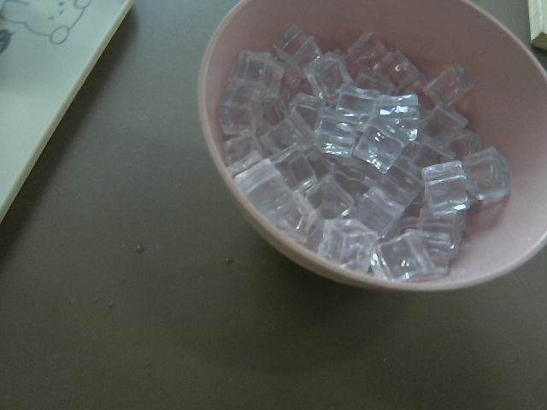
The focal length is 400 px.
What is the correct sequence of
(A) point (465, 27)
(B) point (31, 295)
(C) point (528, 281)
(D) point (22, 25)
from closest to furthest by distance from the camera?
1. (B) point (31, 295)
2. (A) point (465, 27)
3. (C) point (528, 281)
4. (D) point (22, 25)

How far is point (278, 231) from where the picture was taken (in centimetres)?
16.1

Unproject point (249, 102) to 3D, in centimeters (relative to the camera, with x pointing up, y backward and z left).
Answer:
(5.6, -21.1, 1.3)

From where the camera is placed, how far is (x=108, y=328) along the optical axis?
20.8cm

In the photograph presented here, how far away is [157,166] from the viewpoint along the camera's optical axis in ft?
0.855

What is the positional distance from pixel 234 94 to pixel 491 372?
0.210 metres

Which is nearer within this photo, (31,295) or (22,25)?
(31,295)

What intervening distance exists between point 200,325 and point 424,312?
130 mm

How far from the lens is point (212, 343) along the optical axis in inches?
8.30

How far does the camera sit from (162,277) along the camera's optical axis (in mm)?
225

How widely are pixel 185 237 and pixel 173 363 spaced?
0.232 feet

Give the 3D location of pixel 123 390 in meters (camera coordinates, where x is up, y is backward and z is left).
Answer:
(-0.090, -0.195, 0.074)

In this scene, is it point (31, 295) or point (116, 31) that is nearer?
point (31, 295)

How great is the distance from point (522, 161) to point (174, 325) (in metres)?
0.208

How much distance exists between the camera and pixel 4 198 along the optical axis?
232mm

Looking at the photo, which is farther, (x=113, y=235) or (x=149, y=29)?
(x=149, y=29)

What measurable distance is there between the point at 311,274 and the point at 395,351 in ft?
0.204

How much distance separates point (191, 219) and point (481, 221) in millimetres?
165

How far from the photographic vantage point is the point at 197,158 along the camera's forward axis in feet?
0.877

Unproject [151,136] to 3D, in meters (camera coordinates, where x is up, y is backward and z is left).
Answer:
(0.049, -0.271, 0.083)

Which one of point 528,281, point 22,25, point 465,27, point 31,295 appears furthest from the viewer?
point 22,25

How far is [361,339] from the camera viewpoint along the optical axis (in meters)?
0.222

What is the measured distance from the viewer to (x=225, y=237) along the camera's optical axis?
0.791ft
